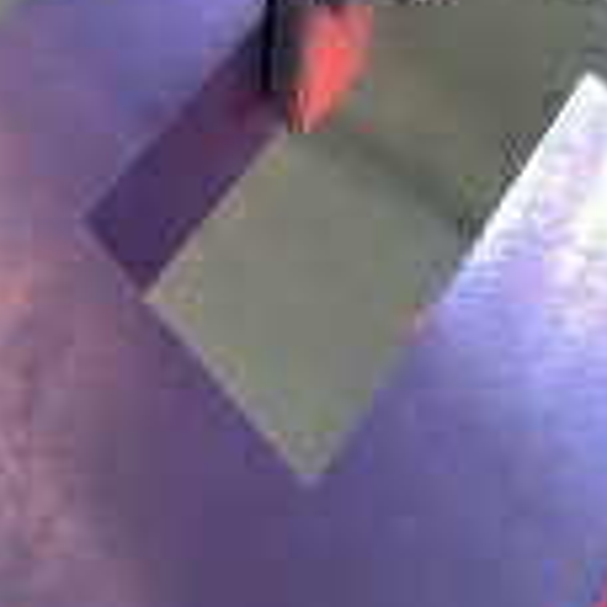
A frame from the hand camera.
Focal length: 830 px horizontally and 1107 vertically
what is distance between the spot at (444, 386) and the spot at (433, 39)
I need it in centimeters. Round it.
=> 49 cm
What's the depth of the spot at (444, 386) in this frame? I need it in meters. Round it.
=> 0.10 m
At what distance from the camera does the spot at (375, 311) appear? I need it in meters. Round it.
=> 0.43 m
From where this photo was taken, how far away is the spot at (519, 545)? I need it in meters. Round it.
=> 0.10 m
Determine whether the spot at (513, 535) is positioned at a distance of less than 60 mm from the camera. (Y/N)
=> N
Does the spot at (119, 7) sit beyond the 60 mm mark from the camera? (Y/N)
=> Y
